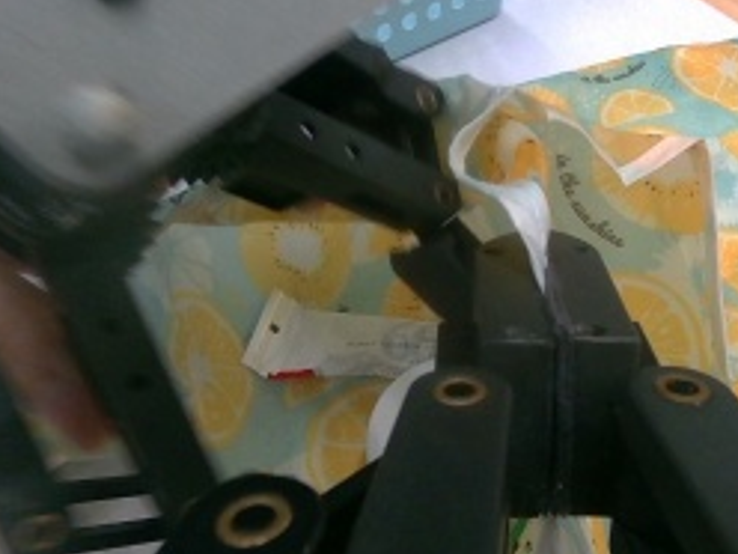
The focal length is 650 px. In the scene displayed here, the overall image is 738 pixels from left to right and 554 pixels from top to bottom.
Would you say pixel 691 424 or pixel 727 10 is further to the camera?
pixel 727 10

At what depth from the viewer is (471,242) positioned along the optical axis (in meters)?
0.13

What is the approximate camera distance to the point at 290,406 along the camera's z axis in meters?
0.24

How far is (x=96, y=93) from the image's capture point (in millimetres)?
84

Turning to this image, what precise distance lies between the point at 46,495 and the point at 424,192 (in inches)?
3.01

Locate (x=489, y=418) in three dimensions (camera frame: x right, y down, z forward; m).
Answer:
(0.013, 0.015, 0.066)

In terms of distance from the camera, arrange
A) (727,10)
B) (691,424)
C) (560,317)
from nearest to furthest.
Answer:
(691,424)
(560,317)
(727,10)

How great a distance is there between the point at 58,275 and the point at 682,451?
9.2cm

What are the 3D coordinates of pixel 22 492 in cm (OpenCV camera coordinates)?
(-4.9, 3.1, 10.2)

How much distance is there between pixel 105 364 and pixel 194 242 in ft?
0.53

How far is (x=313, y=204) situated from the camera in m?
0.13

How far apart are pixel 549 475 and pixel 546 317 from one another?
20 millimetres

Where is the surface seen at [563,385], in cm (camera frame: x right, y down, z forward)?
(2.4, 1.4, 7.8)

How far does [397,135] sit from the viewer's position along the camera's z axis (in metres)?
0.14

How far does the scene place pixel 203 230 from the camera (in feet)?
0.87

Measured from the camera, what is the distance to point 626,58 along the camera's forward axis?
29.3 centimetres

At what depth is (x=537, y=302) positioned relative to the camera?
3.52 inches

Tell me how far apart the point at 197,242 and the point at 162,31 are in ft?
0.60

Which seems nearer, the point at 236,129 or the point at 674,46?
the point at 236,129

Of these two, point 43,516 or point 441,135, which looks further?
point 441,135

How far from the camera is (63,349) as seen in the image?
0.12m

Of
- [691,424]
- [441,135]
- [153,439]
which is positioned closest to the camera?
[691,424]
